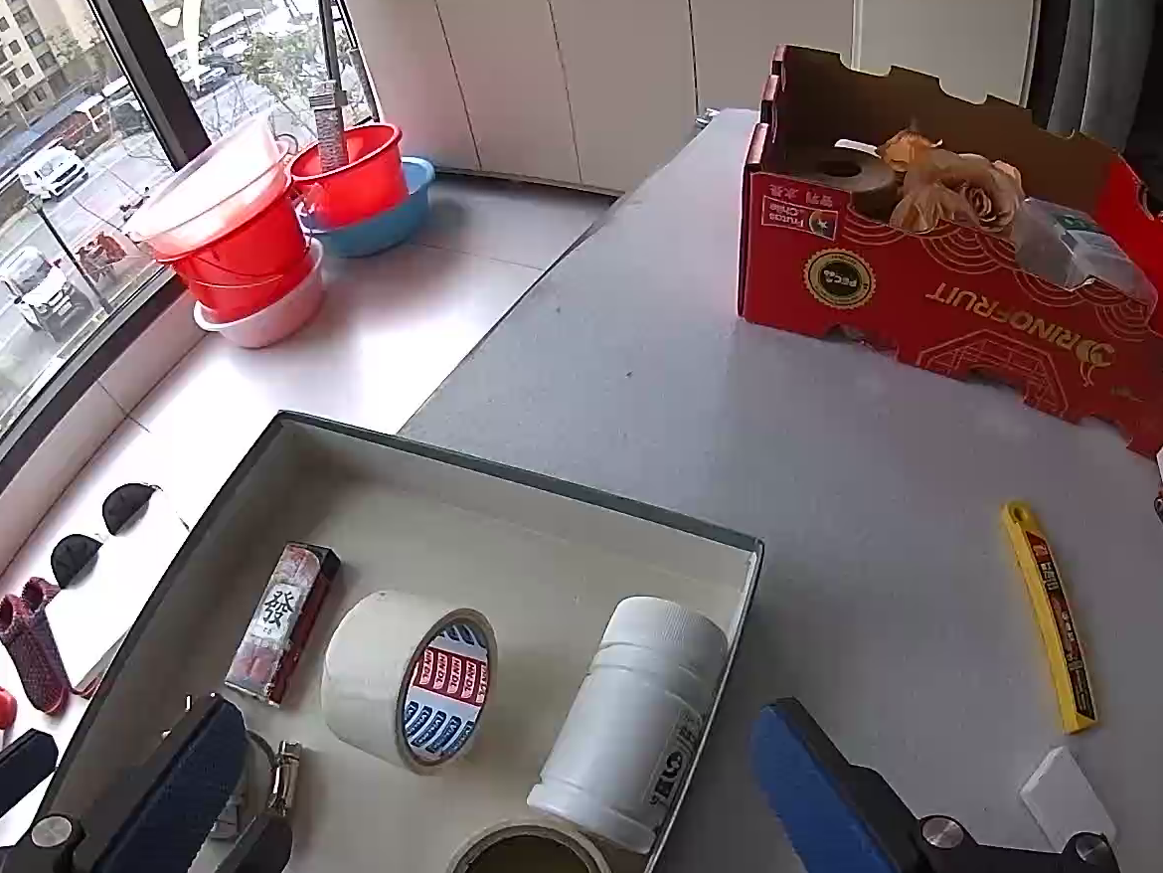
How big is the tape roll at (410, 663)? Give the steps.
Actual size ~ 4.6 cm
Edges: (383, 759), (427, 599)
Size in the image = sqrt((427 - 383)**2 + (759 - 599)**2) = 166 px
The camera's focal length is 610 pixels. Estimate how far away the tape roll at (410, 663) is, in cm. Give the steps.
Distance from the camera = focal length * actual size / size in the image = 610 * 4.6 / 166 = 16.9 cm
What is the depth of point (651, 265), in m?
0.318
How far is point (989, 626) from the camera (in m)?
0.179
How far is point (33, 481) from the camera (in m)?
1.111
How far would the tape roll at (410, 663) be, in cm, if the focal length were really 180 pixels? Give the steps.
Distance from the camera = focal length * actual size / size in the image = 180 * 4.6 / 166 = 5.0 cm
